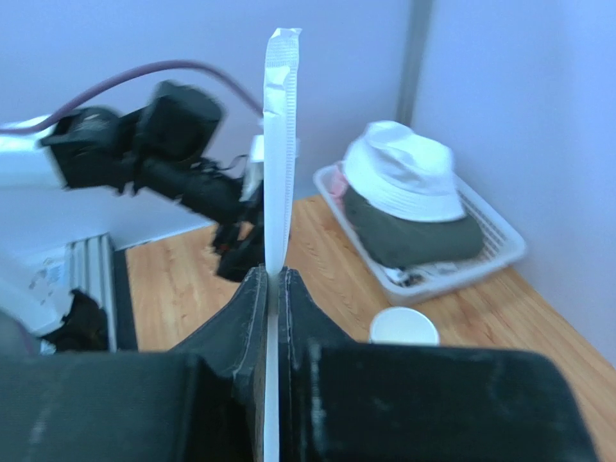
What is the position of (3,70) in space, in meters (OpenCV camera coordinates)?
(-0.478, -0.253, 0.603)

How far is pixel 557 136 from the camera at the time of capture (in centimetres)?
63.5

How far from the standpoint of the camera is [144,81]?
2.314 ft

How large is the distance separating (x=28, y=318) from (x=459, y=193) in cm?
76.3

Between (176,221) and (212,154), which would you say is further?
(176,221)

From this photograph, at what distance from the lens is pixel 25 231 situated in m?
0.823

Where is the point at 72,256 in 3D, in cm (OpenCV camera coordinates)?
(-51.0, 5.5, 85.3)

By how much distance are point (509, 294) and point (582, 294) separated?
111 millimetres

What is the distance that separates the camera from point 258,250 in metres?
0.448

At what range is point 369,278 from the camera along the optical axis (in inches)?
31.67

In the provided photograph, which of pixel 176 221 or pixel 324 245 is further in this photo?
pixel 176 221

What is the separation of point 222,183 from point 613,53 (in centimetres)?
49.7

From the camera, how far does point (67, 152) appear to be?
37.1 cm

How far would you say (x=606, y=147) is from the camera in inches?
22.67

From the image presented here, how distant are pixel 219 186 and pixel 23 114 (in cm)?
46.7

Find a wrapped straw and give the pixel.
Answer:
[280, 145]

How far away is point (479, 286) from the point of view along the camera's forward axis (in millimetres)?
786

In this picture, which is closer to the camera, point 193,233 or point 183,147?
point 183,147
